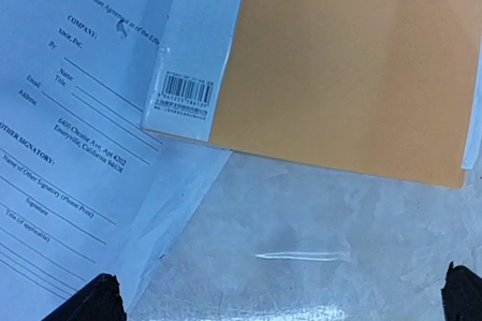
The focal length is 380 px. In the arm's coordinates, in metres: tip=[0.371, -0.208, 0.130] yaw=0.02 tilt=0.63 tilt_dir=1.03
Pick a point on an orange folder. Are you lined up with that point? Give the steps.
Orange folder: at (361, 12)
Going straight down, the gripper lands at: (201, 212)
Error right in the image ≈ 0.098 m
Error up in the image ≈ 0.120 m
Image right, in the arm's axes = (cos(yaw), sin(yaw)) = (cos(0.02), sin(0.02)) = (1.000, 0.020)
Image up, in the arm's axes = (-sin(yaw), cos(yaw)) = (-0.020, 1.000)
Move = error right × image right + error up × image up = 0.098 × (1.000, 0.020) + 0.120 × (-0.020, 1.000) = (0.096, 0.122) m
Target = tip + move = (0.371, -0.208) + (0.096, 0.122) = (0.467, -0.086) m
Distance to move = √(0.096² + 0.122²) = 0.155 m
Lined up (within 0.02 m)? 0.155 ≥ 0.02, so no
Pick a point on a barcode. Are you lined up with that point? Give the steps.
Barcode: at (184, 91)
Going straight down, the gripper lands at: (201, 212)
Error right in the image ≈ -0.011 m
Error up in the image ≈ 0.066 m
Image right, in the arm's axes = (cos(yaw), sin(yaw)) = (cos(0.02), sin(0.02)) = (1.000, 0.020)
Image up, in the arm's axes = (-sin(yaw), cos(yaw)) = (-0.020, 1.000)
Move = error right × image right + error up × image up = -0.011 × (1.000, 0.020) + 0.066 × (-0.020, 1.000) = (-0.012, 0.066) m
Target = tip + move = (0.371, -0.208) + (-0.012, 0.066) = (0.359, -0.142) m
Distance to move = √((-0.012)² + 0.066²) = 0.067 m
Lined up (within 0.02 m)? 0.067 ≥ 0.02, so no
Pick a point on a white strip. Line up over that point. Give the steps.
White strip: at (217, 0)
Going straight down, the gripper lands at: (201, 212)
Error right in the image ≈ 0.005 m
Error up in the image ≈ 0.115 m
Image right, in the arm's axes = (cos(yaw), sin(yaw)) = (cos(0.02), sin(0.02)) = (1.000, 0.020)
Image up, in the arm's axes = (-sin(yaw), cos(yaw)) = (-0.020, 1.000)
Move = error right × image right + error up × image up = 0.005 × (1.000, 0.020) + 0.115 × (-0.020, 1.000) = (0.003, 0.115) m
Target = tip + move = (0.371, -0.208) + (0.003, 0.115) = (0.374, -0.093) m
Distance to move = √(0.003² + 0.115²) = 0.115 m
Already lined up (within 0.02 m)? 0.115 ≥ 0.02, so no
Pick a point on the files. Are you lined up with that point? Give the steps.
Files: at (28, 118)
Going straight down, the gripper lands at: (201, 212)
Error right in the image ≈ -0.097 m
Error up in the image ≈ 0.053 m
Image right, in the arm's axes = (cos(yaw), sin(yaw)) = (cos(0.02), sin(0.02)) = (1.000, 0.020)
Image up, in the arm's axes = (-sin(yaw), cos(yaw)) = (-0.020, 1.000)
Move = error right × image right + error up × image up = -0.097 × (1.000, 0.020) + 0.053 × (-0.020, 1.000) = (-0.098, 0.051) m
Target = tip + move = (0.371, -0.208) + (-0.098, 0.051) = (0.273, -0.157) m
Distance to move = √((-0.098)² + 0.051²) = 0.110 m
Lined up (within 0.02 m)? 0.110 ≥ 0.02, so no
